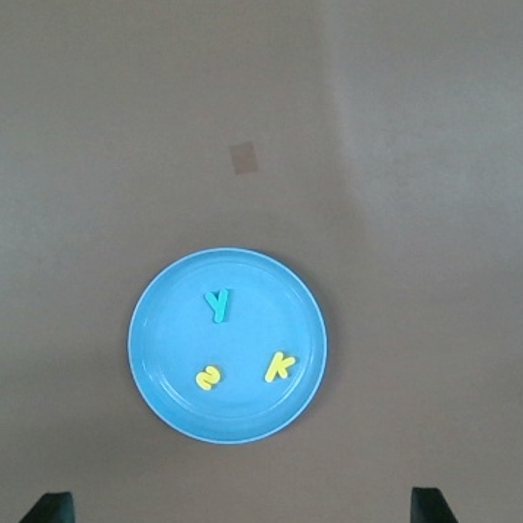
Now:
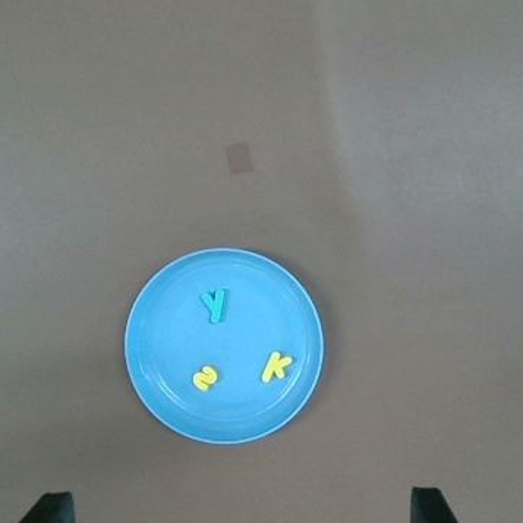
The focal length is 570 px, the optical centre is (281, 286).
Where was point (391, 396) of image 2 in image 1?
[394, 397]
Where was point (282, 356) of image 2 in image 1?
[285, 356]
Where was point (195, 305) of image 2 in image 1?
[199, 305]
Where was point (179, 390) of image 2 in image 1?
[182, 389]
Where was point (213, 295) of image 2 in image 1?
[216, 294]
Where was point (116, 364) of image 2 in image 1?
[119, 363]
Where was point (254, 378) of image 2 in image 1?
[257, 378]
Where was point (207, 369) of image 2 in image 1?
[210, 369]
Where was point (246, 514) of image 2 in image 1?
[248, 514]
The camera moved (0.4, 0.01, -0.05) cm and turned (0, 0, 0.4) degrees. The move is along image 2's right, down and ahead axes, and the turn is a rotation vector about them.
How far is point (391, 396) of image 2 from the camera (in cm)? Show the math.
Same point in image 1: (394, 397)
Lens distortion: small
Without the rotation = (394, 397) rotated by (0, 0, -0.4) degrees = (395, 396)
Disparity in x = 395 - 391 = 4 px, too small to triangulate
Depth by eye ≈ 59.5 cm
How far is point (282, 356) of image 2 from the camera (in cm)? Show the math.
Same point in image 1: (285, 356)
Lens distortion: small
Without the rotation = (285, 356) rotated by (0, 0, -0.4) degrees = (285, 356)
Disparity in x = 285 - 282 = 3 px, too small to triangulate
Depth by eye ≈ 58.5 cm
